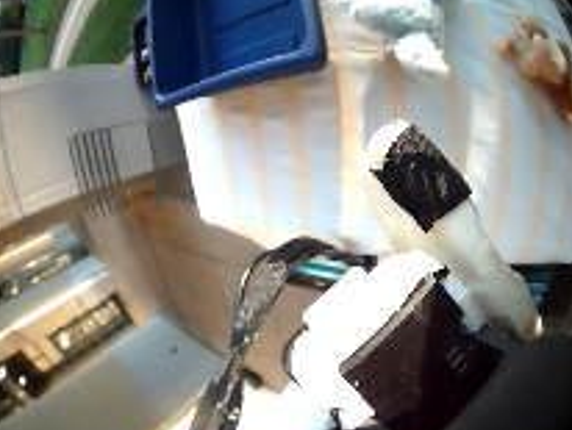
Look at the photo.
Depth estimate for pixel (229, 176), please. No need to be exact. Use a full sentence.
The camera sees pixel (229, 176) at a depth of 34 centimetres.
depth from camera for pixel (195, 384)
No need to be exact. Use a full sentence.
In camera coordinates, pixel (195, 384) has a depth of 229 centimetres.
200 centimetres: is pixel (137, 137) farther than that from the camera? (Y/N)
N.
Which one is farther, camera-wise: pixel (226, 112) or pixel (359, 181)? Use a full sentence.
Of pixel (226, 112) and pixel (359, 181), the one with the larger depth is pixel (226, 112).
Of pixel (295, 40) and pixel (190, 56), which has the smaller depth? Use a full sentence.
Of the two, pixel (295, 40) and pixel (190, 56), the one nearest the camera is pixel (295, 40).
